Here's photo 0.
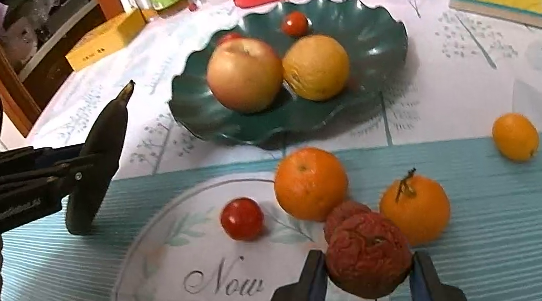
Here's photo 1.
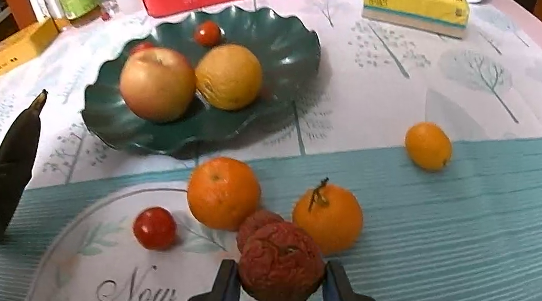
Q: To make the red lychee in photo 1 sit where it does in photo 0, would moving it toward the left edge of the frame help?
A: no
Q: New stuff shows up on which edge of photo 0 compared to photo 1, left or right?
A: left
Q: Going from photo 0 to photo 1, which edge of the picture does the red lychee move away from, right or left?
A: right
